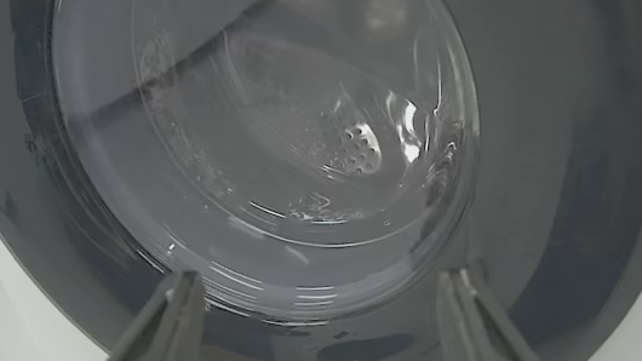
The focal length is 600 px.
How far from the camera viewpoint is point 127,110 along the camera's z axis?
0.41 meters

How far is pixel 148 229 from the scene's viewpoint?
0.45 metres

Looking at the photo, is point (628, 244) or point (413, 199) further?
point (413, 199)

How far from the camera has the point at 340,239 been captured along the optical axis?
40.4cm

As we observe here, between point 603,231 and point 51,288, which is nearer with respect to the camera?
point 603,231

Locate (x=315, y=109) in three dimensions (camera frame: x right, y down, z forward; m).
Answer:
(-0.005, -0.044, 0.373)

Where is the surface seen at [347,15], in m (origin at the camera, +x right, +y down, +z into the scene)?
(0.013, -0.091, 0.333)

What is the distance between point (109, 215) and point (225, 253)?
0.298 feet

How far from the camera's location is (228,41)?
1.217ft

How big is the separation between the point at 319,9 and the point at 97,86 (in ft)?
0.56

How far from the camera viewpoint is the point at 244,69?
377mm

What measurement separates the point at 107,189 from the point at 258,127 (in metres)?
0.13

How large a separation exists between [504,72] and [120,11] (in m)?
0.24

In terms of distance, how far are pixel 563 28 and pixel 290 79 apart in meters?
0.17

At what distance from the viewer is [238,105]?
39.2 cm

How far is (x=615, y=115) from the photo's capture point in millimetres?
258

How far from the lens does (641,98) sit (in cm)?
24.9

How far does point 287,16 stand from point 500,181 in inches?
5.98

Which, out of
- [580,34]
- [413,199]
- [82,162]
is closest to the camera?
[580,34]

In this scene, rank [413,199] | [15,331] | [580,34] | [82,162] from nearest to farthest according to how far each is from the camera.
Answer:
[580,34] < [413,199] < [82,162] < [15,331]

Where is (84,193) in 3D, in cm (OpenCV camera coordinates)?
(-17.5, 1.0, 43.5)

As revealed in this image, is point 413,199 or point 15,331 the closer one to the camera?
point 413,199

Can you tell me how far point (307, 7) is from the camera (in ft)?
1.12
